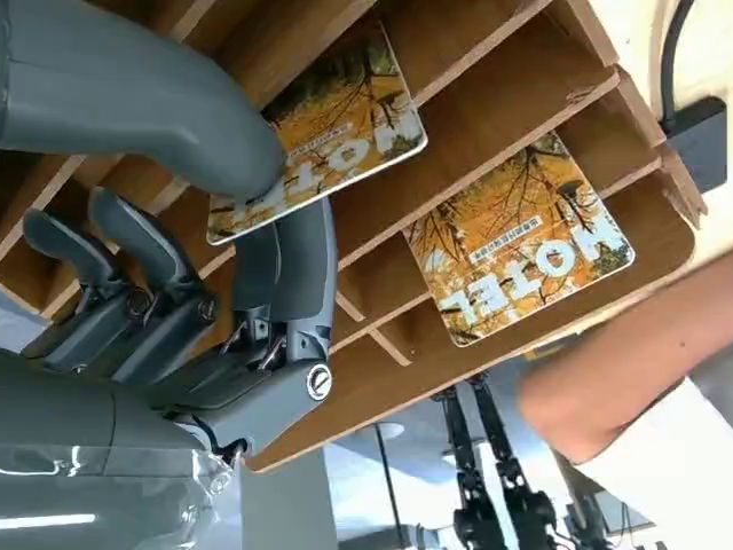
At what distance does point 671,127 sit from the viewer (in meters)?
0.308

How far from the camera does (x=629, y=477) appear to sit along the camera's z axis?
475 millimetres

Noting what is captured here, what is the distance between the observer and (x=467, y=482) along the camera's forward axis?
80.04 inches

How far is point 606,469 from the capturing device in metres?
0.482

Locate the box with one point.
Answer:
[529, 127]

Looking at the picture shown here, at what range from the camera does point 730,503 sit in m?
0.443

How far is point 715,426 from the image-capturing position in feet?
1.426

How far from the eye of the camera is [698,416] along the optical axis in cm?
43.7
